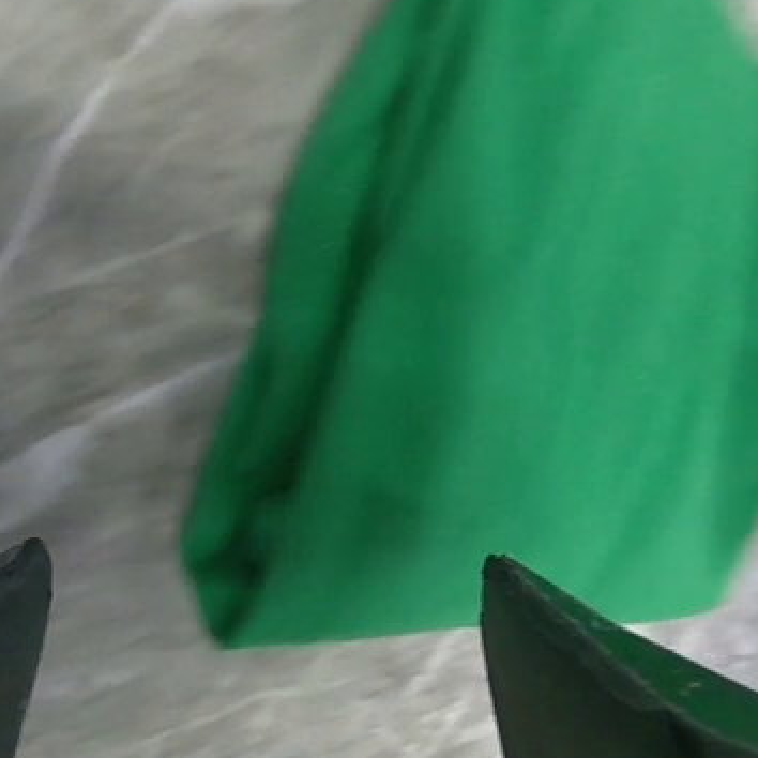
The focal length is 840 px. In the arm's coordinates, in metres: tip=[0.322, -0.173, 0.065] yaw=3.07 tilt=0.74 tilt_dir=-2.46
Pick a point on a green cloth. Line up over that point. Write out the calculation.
Green cloth: at (587, 240)
Where the gripper would land: (143, 471)
Offset right in the image ≈ 0.111 m
Offset up in the image ≈ 0.046 m
Image right, in the arm's axes = (cos(yaw), sin(yaw)) = (cos(3.07), sin(3.07)) = (-0.997, 0.072)
Image up, in the arm's axes = (-sin(yaw), cos(yaw)) = (-0.072, -0.997)
Move = offset right × image right + offset up × image up = 0.111 × (-0.997, 0.072) + 0.046 × (-0.072, -0.997) = (-0.114, -0.038) m
Target = tip + move = (0.322, -0.173) + (-0.114, -0.038) = (0.208, -0.211) m
Distance to move = √((-0.114)² + (-0.038)²) = 0.120 m
Lined up before the move (within 0.02 m)? 0.120 ≥ 0.02, so no
